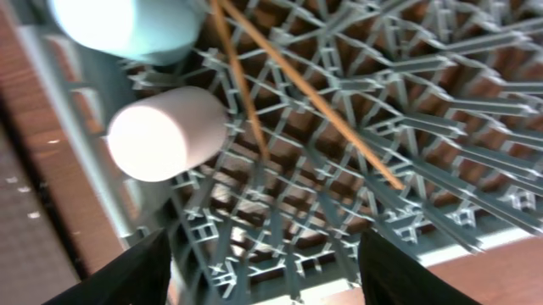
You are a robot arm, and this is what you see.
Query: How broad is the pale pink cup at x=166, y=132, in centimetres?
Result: Approx. 5.7 centimetres
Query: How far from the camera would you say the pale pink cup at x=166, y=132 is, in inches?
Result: Approx. 7.3 inches
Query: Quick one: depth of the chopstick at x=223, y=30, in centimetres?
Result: Approx. 25.2 centimetres
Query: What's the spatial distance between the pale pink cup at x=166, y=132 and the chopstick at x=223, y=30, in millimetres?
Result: Approx. 122 millimetres
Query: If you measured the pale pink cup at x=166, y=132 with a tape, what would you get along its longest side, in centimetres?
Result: Approx. 9.7 centimetres
